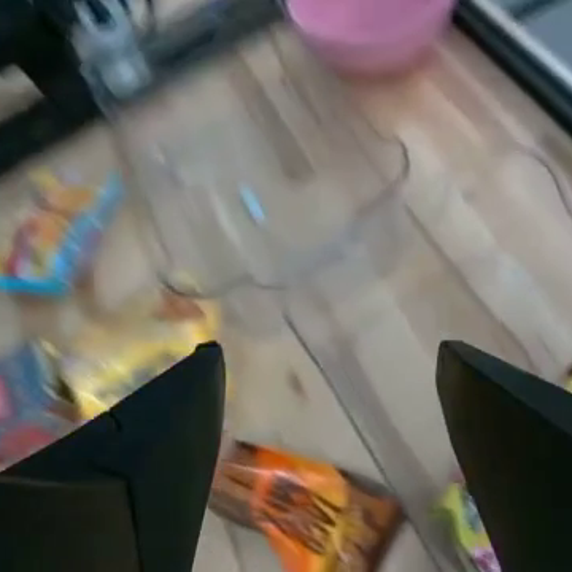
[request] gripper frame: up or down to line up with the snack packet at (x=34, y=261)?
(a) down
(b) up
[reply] (a) down
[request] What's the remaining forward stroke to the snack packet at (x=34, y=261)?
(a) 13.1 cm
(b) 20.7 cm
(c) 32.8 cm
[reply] (c) 32.8 cm
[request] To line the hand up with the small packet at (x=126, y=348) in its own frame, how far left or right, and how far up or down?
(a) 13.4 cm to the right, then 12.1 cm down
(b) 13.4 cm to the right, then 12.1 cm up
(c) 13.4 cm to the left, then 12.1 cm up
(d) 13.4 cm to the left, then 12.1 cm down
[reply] (d) 13.4 cm to the left, then 12.1 cm down
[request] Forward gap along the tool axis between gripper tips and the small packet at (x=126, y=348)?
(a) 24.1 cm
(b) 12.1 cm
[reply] (a) 24.1 cm
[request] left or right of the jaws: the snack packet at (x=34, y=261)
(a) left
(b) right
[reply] (a) left
